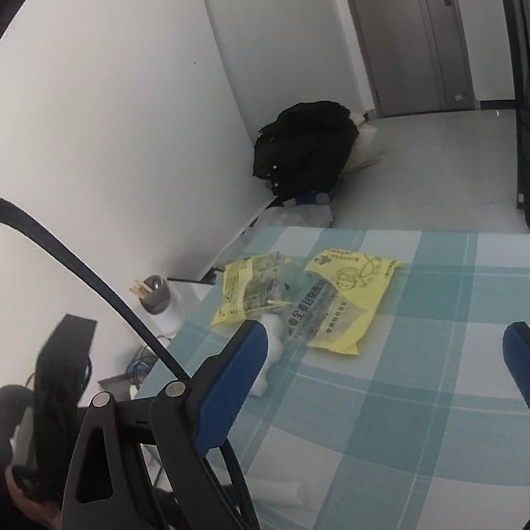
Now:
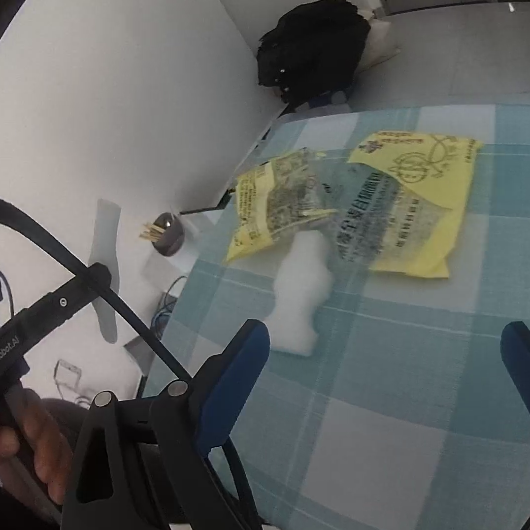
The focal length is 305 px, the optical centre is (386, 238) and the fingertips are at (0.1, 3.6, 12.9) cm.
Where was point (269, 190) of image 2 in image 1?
[248, 281]
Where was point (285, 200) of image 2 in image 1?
[258, 290]
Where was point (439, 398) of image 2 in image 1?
[341, 432]
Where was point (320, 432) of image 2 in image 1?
[260, 447]
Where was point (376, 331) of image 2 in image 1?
[306, 385]
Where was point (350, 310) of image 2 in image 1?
[292, 370]
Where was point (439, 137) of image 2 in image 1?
[370, 257]
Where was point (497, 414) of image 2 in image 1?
[377, 446]
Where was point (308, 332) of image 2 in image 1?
[262, 381]
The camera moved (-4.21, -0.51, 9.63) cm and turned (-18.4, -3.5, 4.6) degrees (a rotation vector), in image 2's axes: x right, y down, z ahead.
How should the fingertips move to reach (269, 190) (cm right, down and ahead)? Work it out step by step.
In image 1: (248, 281)
Lens distortion: too large to triangulate
Depth ≈ 25.9 cm
Right of the camera ≈ -10.6 cm
Down from the camera ≈ -4.3 cm
From the fingertips = (right, down, depth) - fingertips = (-10.6, -4.3, 25.9) - (0.1, 3.6, 12.9) = (-10.7, -7.9, 13.0) cm
Would closing now pinch that exact spot? no
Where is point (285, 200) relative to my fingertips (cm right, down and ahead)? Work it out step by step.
In image 1: (258, 290)
Lens distortion: small
Corrected for the turn = (258, 290) rotated by (18.4, 3.5, -4.6) degrees = (281, 200)
Shift in x = 281 - 285 = -4 px, too small to triangulate
Depth ≈ 23.0 cm
Right of the camera ≈ -8.0 cm
Down from the camera ≈ -3.0 cm
From the fingertips = (right, down, depth) - fingertips = (-8.0, -3.0, 23.0) - (0.1, 3.6, 12.9) = (-8.1, -6.6, 10.1) cm
Would closing now pinch that exact spot? no
